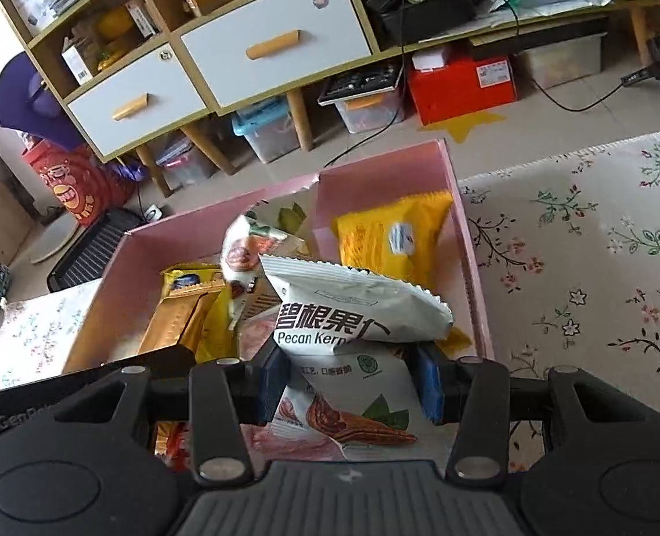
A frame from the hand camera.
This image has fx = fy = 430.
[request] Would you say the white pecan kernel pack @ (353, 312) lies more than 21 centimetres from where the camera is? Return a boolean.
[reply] false
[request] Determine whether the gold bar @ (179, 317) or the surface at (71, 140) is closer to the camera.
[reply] gold bar @ (179, 317)
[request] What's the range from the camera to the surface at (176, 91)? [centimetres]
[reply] 88.4
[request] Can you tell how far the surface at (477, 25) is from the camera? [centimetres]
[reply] 71.2
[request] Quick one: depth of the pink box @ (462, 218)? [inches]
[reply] 7.6
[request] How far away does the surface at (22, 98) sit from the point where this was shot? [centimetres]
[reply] 91.3
